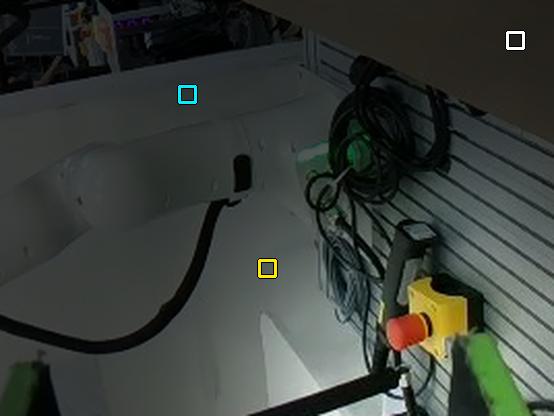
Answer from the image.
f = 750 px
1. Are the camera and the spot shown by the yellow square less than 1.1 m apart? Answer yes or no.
no
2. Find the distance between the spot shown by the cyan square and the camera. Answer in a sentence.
The distance from the camera to the spot shown by the cyan square is 2.13 m.
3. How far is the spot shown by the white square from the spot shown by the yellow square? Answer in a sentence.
The 3D distance between the spot shown by the white square and the spot shown by the yellow square comes to 1.81 m.
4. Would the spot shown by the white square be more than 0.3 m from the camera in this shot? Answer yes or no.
yes
